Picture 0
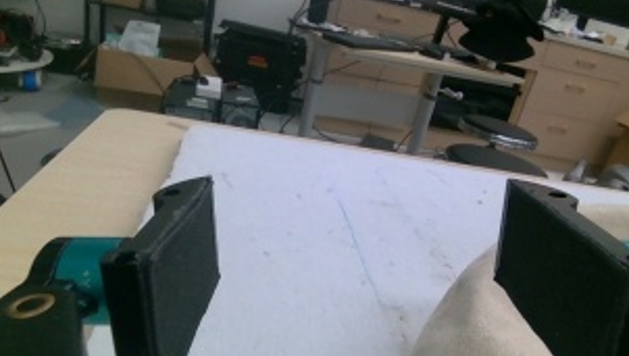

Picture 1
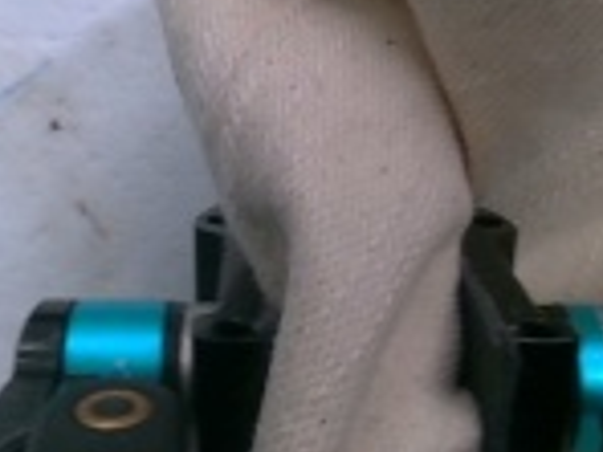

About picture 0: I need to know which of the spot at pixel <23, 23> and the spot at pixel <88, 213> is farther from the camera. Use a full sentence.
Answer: When the spot at pixel <23, 23> and the spot at pixel <88, 213> are compared by camera distance, the farther is the spot at pixel <23, 23>.
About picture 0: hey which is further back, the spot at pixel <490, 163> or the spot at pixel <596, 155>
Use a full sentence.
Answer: Of the spot at pixel <490, 163> and the spot at pixel <596, 155>, the one with the larger depth is the spot at pixel <596, 155>.
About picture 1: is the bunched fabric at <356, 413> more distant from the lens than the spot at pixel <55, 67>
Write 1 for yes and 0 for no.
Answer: 0
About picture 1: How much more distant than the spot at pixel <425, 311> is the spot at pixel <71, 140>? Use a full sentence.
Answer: The depth of the spot at pixel <71, 140> exceeds that of the spot at pixel <425, 311> by 0.04m.
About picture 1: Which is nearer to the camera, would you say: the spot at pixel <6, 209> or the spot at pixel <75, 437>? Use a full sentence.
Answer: Between the spot at pixel <6, 209> and the spot at pixel <75, 437>, the lens is nearest to the spot at pixel <75, 437>.
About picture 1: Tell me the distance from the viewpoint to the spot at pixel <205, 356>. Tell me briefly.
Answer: The depth of the spot at pixel <205, 356> is 0.08m.
